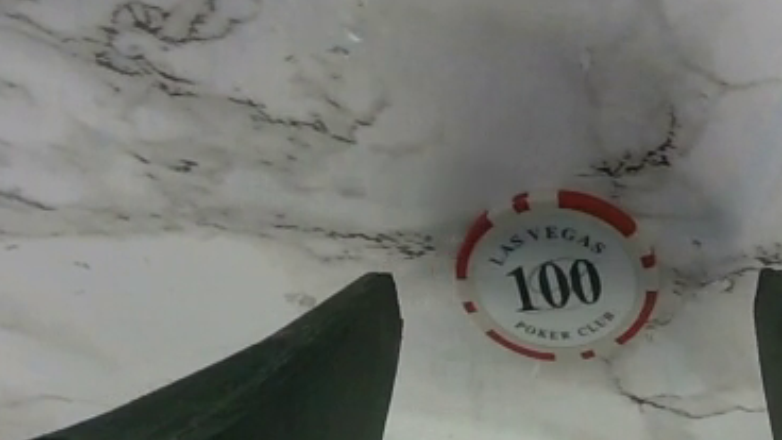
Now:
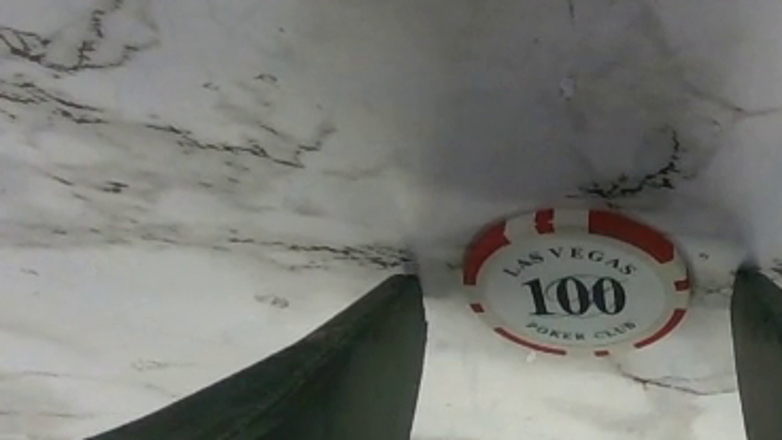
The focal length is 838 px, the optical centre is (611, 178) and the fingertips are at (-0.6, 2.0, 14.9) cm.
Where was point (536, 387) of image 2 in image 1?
[536, 410]
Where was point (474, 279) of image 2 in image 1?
[465, 271]
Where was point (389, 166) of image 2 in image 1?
[430, 143]
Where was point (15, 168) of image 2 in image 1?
[104, 146]
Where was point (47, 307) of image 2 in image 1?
[86, 309]
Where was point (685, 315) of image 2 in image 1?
[659, 302]
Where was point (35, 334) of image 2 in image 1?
[64, 345]
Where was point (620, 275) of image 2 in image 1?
[593, 256]
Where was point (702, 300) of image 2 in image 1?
[695, 296]
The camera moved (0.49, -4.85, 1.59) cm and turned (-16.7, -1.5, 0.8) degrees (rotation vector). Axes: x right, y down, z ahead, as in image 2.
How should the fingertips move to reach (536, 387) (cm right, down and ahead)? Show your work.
In image 1: (536, 410)
Lens distortion: small
Without the rotation = (536, 410) rotated by (16.7, 1.5, -0.8) degrees = (562, 161)
Shift in y = 161 - 387 = -226 px
Pixels from centre = 161 - 178 = -17 px
Depth = (focal length · move down - pixels from centre · move ahead) / shift = (838 · (-4.85) - (-17) · 1.59) / (-226) = (-4064.3 - (-27.03)) / (-226) = -4037.27 / (-226) = 17.9 cm
Right of the camera = (x - centre x) · depth / focal length = (536 - 611) · 17.9 / 838 = -1.6 cm
Down from the camera = (y - centre y) · depth / focal length = (387 - 178) · 17.9 / 838 = 4.5 cm
Offset = (right, down, depth) - fingertips = (-1.6, 4.5, 17.9) - (-0.6, 2.0, 14.9) = (-1.0, 2.5, 3.0) cm
Between the fingers? no
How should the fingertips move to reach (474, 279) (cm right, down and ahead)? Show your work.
In image 1: (465, 271)
Lens distortion: small
Without the rotation = (465, 271) rotated by (16.7, 1.5, -0.8) degrees = (486, 27)
Shift in y = 27 - 279 = -252 px
Pixels from centre = 27 - 178 = -151 px
Depth = (focal length · move down - pixels from centre · move ahead) / shift = (838 · (-4.85) - (-151) · 1.59) / (-252) = (-4064.3 - (-240.09)) / (-252) = -3824.21 / (-252) = 15.2 cm
Right of the camera = (x - centre x) · depth / focal length = (474 - 611) · 15.2 / 838 = -2.5 cm
Down from the camera = (y - centre y) · depth / focal length = (279 - 178) · 15.2 / 838 = 1.8 cm
Offset = (right, down, depth) - fingertips = (-2.5, 1.8, 15.2) - (-0.6, 2.0, 14.9) = (-1.9, -0.2, 0.3) cm
Between the fingers? yes
